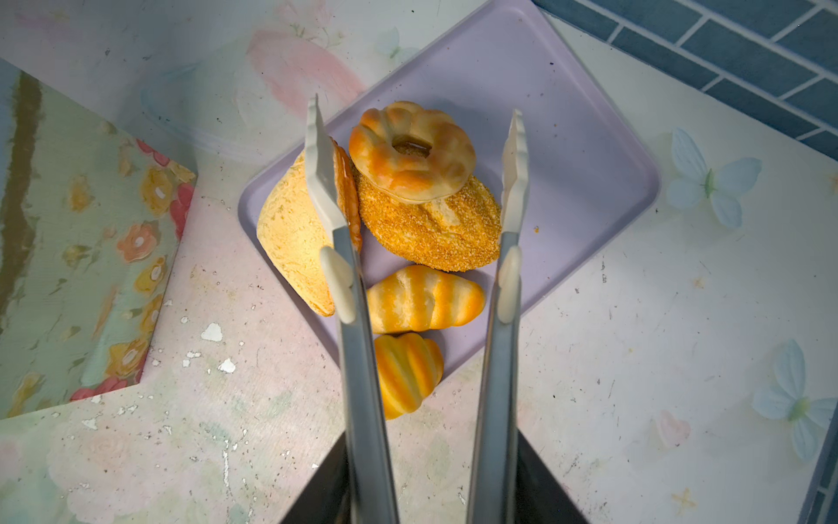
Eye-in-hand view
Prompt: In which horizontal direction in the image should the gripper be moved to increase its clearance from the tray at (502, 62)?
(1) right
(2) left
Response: 2

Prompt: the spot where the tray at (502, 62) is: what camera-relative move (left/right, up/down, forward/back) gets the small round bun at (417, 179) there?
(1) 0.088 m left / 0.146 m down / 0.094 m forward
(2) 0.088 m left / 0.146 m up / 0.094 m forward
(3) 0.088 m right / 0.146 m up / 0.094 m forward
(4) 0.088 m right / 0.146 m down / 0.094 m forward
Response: 3

